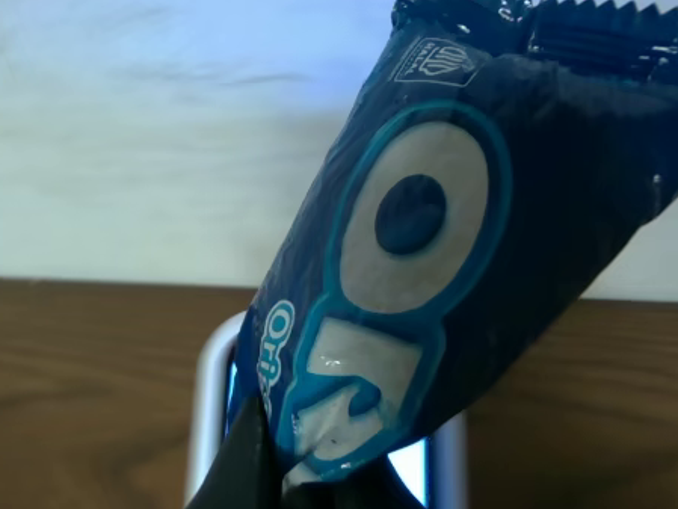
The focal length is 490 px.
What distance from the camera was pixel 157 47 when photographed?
0.592 feet

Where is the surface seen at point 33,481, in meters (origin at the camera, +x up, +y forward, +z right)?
(-0.111, 0.224, -0.149)

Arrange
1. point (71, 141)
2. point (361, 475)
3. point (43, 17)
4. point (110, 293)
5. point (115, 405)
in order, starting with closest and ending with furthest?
point (361, 475) < point (43, 17) < point (71, 141) < point (115, 405) < point (110, 293)

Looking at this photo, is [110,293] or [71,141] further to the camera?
[110,293]

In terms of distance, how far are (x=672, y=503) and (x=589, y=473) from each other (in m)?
0.03

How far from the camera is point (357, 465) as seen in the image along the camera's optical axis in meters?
0.07

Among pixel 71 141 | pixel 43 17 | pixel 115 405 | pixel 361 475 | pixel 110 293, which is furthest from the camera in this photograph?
pixel 110 293

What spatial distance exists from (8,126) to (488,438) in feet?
0.88

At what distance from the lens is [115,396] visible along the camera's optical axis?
0.25 metres

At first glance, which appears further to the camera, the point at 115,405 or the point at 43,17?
the point at 115,405

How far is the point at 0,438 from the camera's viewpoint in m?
0.23

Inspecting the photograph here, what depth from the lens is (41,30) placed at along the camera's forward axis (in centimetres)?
17.6

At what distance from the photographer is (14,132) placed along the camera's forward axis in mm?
212

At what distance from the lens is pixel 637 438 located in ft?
0.78

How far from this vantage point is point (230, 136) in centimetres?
21.1

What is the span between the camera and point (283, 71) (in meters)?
0.19

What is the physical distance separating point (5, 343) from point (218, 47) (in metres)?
0.21

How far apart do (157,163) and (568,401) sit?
0.23 meters

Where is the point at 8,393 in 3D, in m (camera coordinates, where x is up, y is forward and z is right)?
(-0.076, 0.249, -0.181)

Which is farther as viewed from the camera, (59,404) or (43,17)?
(59,404)

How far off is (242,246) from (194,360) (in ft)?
0.22

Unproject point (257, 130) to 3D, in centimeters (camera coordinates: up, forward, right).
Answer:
(5.3, 20.8, -3.5)

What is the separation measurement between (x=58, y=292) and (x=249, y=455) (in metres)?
0.27
